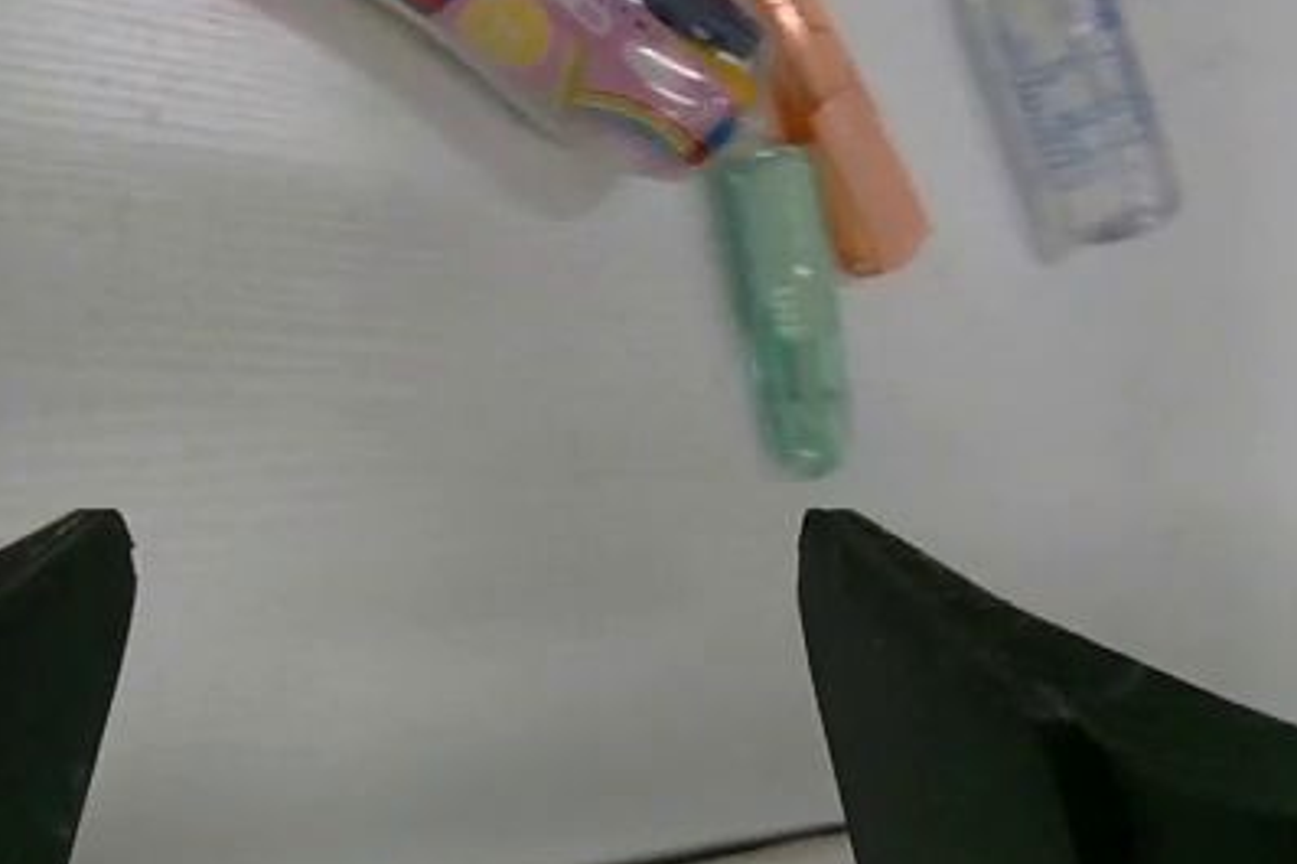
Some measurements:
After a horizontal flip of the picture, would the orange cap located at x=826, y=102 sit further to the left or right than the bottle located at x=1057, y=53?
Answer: right
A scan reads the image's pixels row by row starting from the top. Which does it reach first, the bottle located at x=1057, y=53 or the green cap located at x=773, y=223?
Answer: the bottle
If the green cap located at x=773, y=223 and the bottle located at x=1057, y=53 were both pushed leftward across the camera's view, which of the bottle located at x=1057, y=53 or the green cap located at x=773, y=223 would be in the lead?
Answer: the green cap
